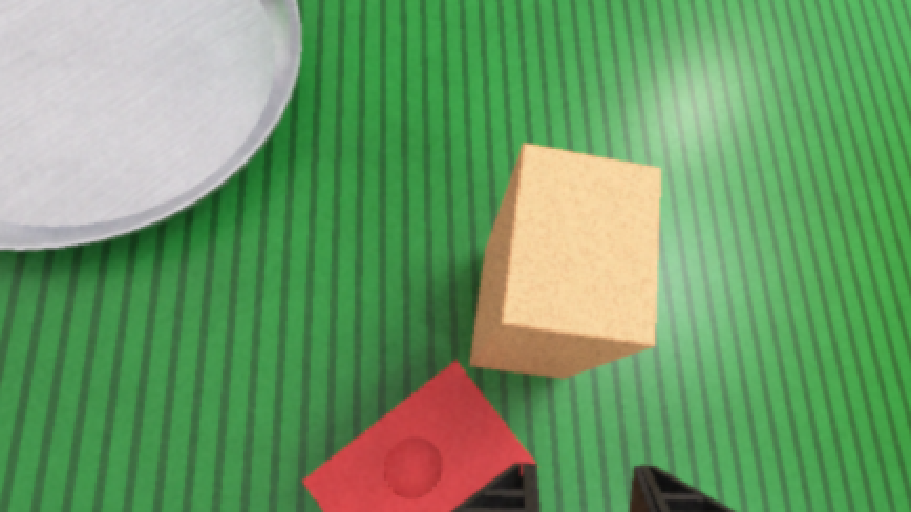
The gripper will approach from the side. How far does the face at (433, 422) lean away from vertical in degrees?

90°.

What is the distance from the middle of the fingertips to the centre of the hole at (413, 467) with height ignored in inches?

1.5 inches.

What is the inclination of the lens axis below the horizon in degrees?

72°.

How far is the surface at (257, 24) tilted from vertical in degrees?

89°.

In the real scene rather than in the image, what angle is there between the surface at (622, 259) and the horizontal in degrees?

0°.

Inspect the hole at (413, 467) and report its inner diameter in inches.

1.2 inches.

